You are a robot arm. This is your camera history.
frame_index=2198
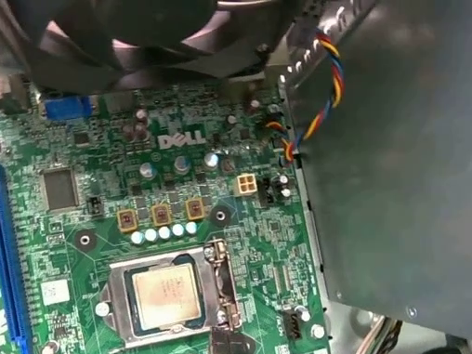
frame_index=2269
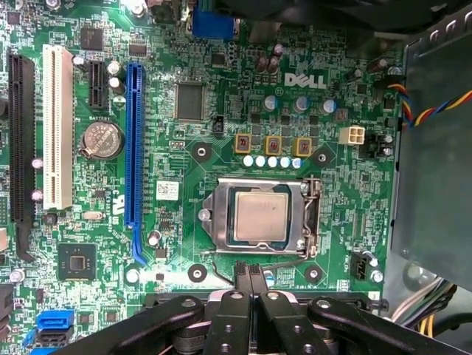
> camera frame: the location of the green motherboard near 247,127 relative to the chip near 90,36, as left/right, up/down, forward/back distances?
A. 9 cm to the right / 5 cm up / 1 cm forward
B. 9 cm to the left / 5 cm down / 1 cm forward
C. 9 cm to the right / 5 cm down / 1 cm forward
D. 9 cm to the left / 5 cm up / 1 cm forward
C. 9 cm to the right / 5 cm down / 1 cm forward
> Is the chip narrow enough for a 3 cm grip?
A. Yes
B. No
A. Yes
